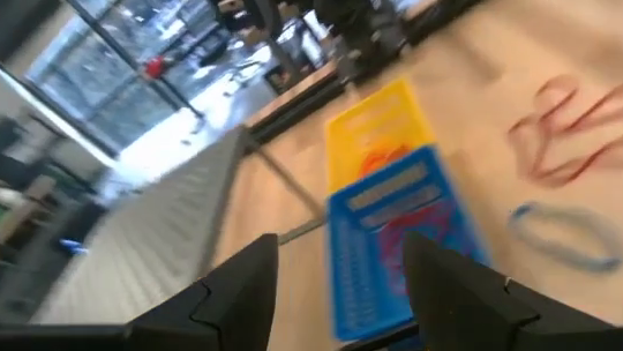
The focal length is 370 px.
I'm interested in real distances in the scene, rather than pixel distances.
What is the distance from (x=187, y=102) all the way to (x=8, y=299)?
97.17 inches

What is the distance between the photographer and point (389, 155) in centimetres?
40.8

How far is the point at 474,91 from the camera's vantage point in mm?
443

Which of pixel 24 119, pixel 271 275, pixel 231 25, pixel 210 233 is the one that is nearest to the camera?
pixel 271 275

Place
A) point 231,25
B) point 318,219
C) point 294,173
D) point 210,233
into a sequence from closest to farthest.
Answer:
1. point 210,233
2. point 231,25
3. point 318,219
4. point 294,173

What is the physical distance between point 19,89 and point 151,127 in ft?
4.285

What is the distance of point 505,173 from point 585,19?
229 millimetres

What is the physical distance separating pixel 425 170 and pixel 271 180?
0.318 metres

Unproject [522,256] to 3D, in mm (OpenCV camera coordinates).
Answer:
(155, 60, 273)

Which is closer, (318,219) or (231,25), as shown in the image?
(231,25)

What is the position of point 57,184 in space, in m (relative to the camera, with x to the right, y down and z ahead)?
(-2.501, 0.086, 3.632)

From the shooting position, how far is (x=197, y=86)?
4207 mm

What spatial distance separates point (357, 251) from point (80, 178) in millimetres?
4249

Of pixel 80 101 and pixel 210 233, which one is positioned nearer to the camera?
pixel 210 233

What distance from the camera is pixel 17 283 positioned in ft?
9.917

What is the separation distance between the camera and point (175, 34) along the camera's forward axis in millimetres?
3957

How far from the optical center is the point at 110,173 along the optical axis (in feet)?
13.407

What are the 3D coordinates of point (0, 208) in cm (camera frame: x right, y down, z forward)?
(-270.9, 28.7, 320.4)

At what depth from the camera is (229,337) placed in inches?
2.40

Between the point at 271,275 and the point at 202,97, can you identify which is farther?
the point at 202,97

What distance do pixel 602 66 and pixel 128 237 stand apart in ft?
1.559

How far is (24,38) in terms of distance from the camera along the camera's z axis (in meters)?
3.696

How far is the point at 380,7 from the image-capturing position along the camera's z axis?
621 mm
